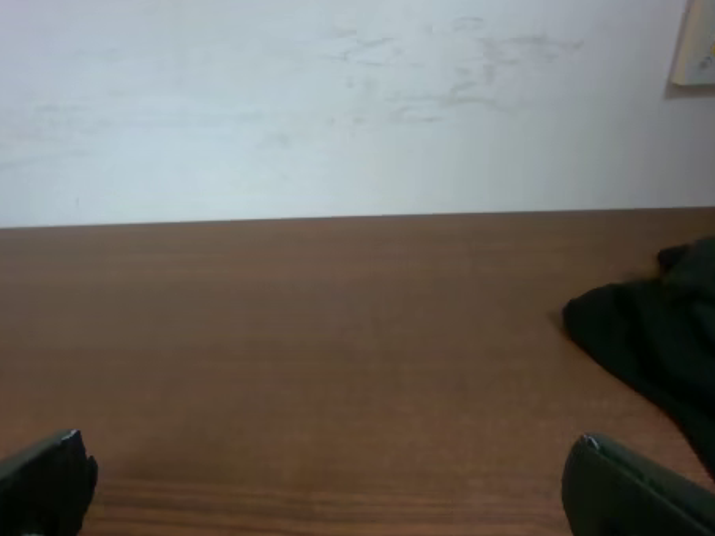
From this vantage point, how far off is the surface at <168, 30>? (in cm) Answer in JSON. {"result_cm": 52.3}
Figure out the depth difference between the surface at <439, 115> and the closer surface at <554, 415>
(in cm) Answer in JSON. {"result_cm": 23.4}
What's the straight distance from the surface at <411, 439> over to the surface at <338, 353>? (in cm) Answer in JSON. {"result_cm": 9.9}
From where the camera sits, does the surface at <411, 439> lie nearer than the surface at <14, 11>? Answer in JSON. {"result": true}
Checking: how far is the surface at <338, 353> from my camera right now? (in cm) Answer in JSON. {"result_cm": 39.8}
